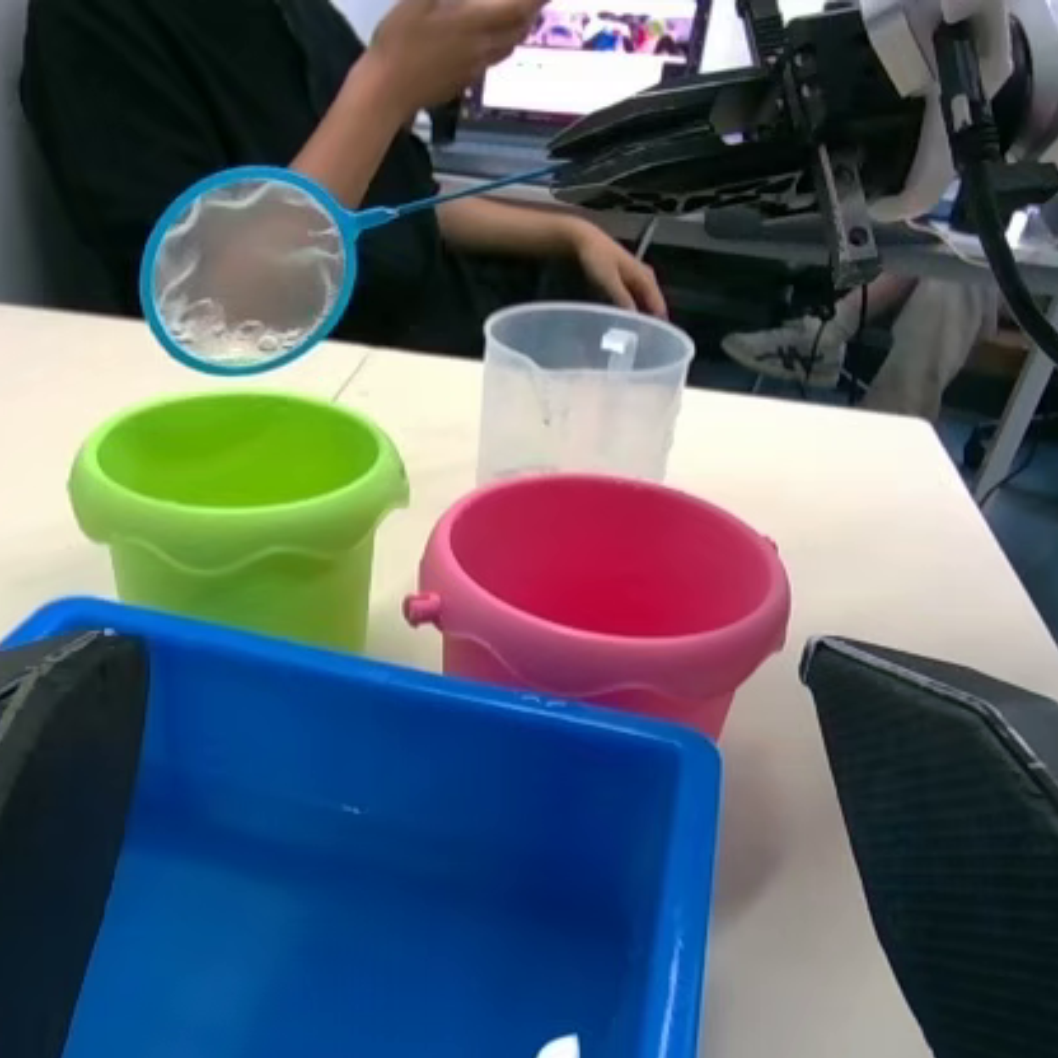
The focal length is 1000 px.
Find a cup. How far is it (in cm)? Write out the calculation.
Pixel: (283, 520)
Endpoints: (75, 468), (372, 535)
Size in pixels = √((372 − 75)² + (535 − 468)²) = 304 px
Real size ≈ 10.3 cm
Distance = focal length × real size ÷ size in pixels = 1000 × 10.3 ÷ 304 = 33.9 cm
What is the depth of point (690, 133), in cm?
31.2
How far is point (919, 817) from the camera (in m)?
0.078
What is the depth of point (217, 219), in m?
0.347
